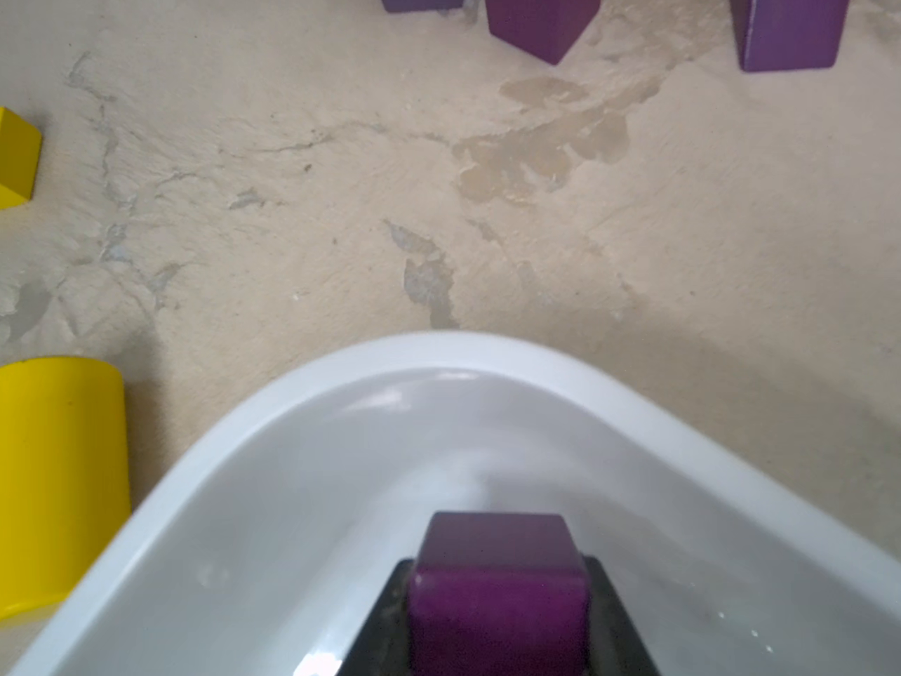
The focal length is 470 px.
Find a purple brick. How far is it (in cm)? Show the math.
Location: (499, 588)
Endpoints: (409, 631), (586, 635)
Size in the image = sqrt((586 - 409)^2 + (635 - 631)^2) = 177 px
True size ≈ 2.9 cm
Distance = focal length * true size / size in the image = 470 * 2.9 / 177 = 7.7 cm
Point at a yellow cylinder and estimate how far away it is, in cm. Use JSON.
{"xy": [50, 454], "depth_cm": 11.7}
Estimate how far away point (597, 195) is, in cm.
14.9
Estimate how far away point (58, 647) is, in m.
0.06
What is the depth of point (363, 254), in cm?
15.3
